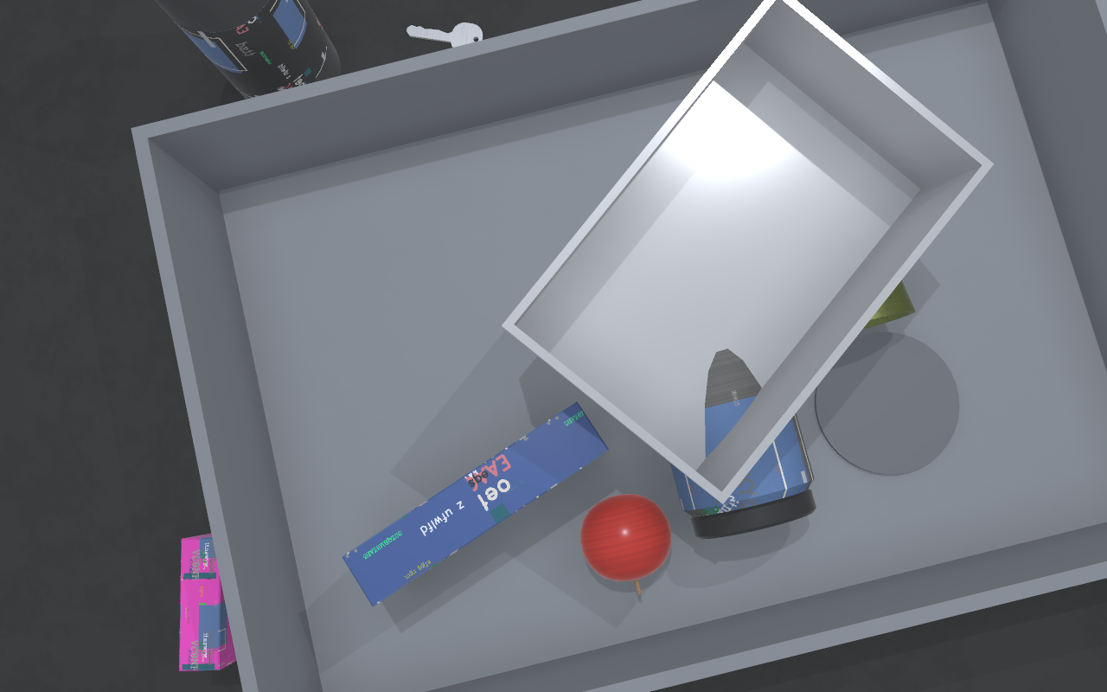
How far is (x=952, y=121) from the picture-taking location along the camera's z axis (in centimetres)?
70.5

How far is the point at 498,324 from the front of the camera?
0.698m

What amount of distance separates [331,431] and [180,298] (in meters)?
0.153

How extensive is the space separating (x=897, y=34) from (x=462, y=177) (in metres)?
0.336

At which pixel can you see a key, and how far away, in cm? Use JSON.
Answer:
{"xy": [453, 37], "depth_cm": 72.5}

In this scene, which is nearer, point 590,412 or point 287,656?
point 287,656

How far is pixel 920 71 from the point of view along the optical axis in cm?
71.0

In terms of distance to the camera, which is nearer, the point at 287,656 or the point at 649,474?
the point at 287,656

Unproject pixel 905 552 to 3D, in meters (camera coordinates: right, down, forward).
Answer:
(0.242, 0.142, 0.669)

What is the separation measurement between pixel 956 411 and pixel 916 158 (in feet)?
0.645

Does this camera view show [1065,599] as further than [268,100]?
Yes

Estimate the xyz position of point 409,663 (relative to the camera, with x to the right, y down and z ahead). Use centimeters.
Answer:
(-9.9, 21.8, 67.1)

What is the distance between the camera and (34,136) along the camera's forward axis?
729 mm

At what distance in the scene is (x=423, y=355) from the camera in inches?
27.43

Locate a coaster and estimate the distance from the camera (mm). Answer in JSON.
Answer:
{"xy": [888, 404], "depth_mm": 678}

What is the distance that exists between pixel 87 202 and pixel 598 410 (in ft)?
1.337

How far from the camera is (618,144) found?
2.333 ft

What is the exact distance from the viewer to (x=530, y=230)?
70.5 cm

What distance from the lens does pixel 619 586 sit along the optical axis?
0.673m
